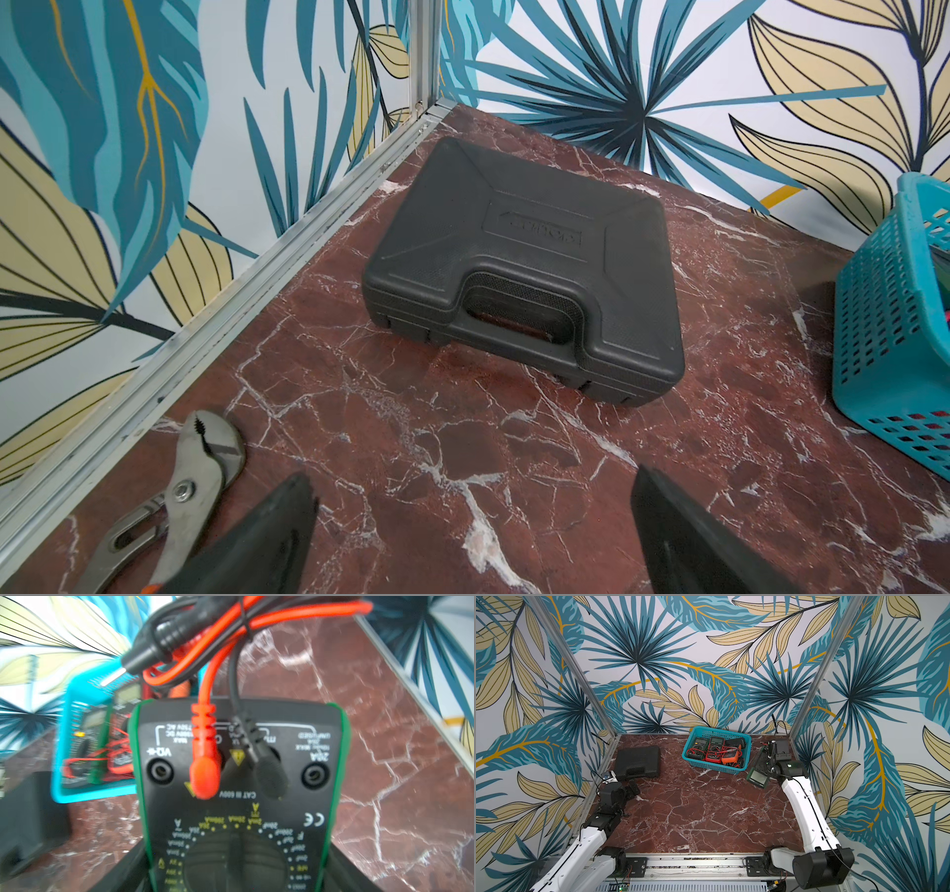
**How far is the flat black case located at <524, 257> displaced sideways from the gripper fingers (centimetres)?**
3.8 to the right

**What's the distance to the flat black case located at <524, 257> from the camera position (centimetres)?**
25.2

